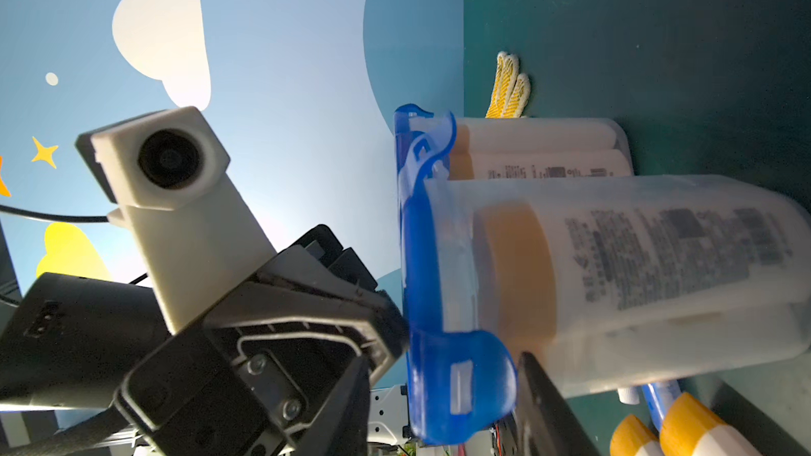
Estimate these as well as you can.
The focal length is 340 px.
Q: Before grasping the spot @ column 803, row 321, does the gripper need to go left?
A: no
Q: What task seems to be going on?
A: Gripping a blue-edged plastic item
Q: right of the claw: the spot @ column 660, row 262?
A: yes
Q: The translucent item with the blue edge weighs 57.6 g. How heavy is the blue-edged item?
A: It weighs 57.6 g.
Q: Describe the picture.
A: A black robotic gripper is at the blue edge of a translucent plastic item with printed labels, on a dark green surface with orange-and-white objects nearby and a light blue decorated backdrop behind.
